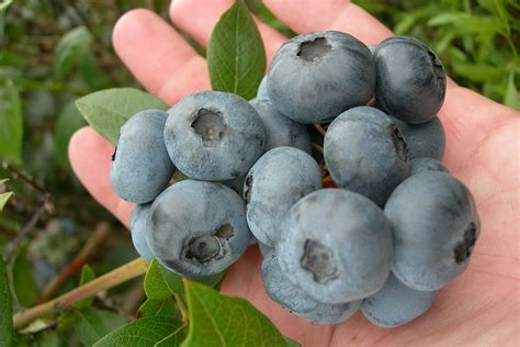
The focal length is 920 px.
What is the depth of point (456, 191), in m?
0.194
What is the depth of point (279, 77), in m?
0.211
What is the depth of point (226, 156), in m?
0.208
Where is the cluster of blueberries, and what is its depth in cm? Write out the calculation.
Pixel: (285, 189)
Endpoints: (111, 169), (470, 192)
Size in the image = √((470 - 111)² + (192 - 169)²) = 360 px
Actual size ≈ 8.1 cm
Distance from the camera = focal length · actual size / size in the image = 920 · 8.1 / 360 = 20.7 cm
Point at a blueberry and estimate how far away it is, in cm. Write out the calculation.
Pixel: (431, 230)
Endpoints: (428, 289), (434, 171)
Size in the image = √((434 - 428)² + (289 - 171)²) = 118 px
Actual size ≈ 2.5 cm
Distance from the camera = focal length · actual size / size in the image = 920 · 2.5 / 118 = 19.5 cm
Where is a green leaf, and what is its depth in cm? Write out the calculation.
Pixel: (115, 109)
Endpoints: (83, 115), (158, 99)
Size in the image = √((158 - 83)² + (115 - 99)²) = 77 px
Actual size ≈ 2.1 cm
Distance from the camera = focal length · actual size / size in the image = 920 · 2.1 / 77 = 25.1 cm
